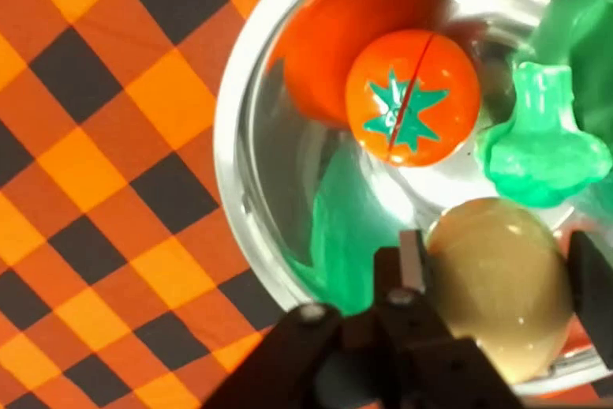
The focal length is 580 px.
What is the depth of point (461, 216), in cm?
16.7
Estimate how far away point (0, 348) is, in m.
0.421
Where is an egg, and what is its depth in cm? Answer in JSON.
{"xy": [502, 284], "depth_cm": 15.0}
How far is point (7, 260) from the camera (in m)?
0.381
